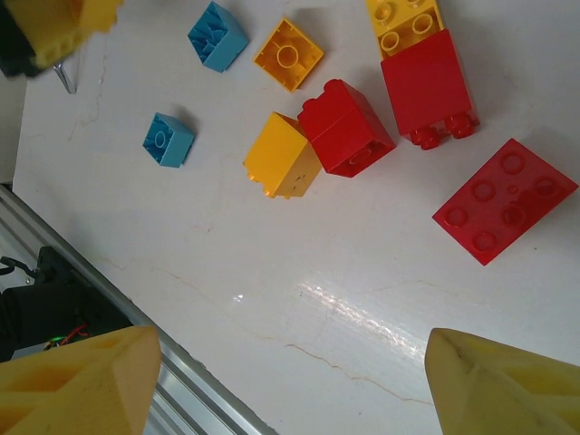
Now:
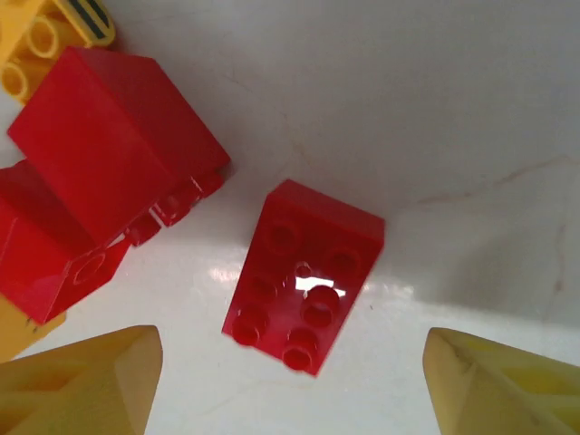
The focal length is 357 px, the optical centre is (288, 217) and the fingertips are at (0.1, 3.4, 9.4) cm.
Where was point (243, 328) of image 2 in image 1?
[448, 219]
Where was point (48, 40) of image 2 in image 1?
[425, 26]
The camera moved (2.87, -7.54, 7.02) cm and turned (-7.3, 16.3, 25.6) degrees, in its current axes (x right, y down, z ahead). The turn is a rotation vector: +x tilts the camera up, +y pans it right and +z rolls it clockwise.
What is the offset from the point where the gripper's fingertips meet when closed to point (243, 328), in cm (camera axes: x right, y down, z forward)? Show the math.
Match in image 1: (448, 219)
Lens distortion: small
Without the rotation = (448, 219) rotated by (7.3, -16.3, -25.6) degrees = (318, 132)
Disparity in y = 132 - 328 = -196 px
Pixels from centre = 132 - 217 = -85 px
Depth = (focal length * move down - pixels from centre * move ahead) / disparity = (357 * (-7.54) - (-85) * 7.02) / (-196) = (-2691.78 - (-596.7)) / (-196) = -2095.08 / (-196) = 10.7 cm
Right of the camera = (x - centre x) * depth / focal length = (243 - 288) * 10.7 / 357 = -1.3 cm
Down from the camera = (y - centre y) * depth / focal length = (328 - 217) * 10.7 / 357 = 3.3 cm
From the fingertips = (right, down, depth) - fingertips = (-1.3, 3.3, 10.7) - (0.1, 3.4, 9.4) = (-1.4, -0.1, 1.3) cm
Between the fingers? maybe
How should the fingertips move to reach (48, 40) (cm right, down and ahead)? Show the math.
Match in image 1: (425, 26)
Lens distortion: small
Without the rotation = (425, 26) rotated by (7.3, -16.3, -25.6) degrees = (218, -50)
Disparity in x = 218 - 48 = 170 px
Pixels from centre = 218 - 288 = -70 px
Depth = (focal length * move right - pixels from centre * move ahead) / disparity = (357 * 2.87 - (-70) * 7.02) / 170 = (1024.59 - (-491.4)) / 170 = 1515.99 / 170 = 8.9 cm
Right of the camera = (x - centre x) * depth / focal length = (48 - 288) * 8.9 / 357 = -6.0 cm
Down from the camera = (y - centre y) * depth / focal length = (40 - 217) * 8.9 / 357 = -4.4 cm
From the fingertips = (right, down, depth) - fingertips = (-6.0, -4.4, 8.9) - (0.1, 3.4, 9.4) = (-6.1, -7.8, -0.5) cm
Between the fingers? no
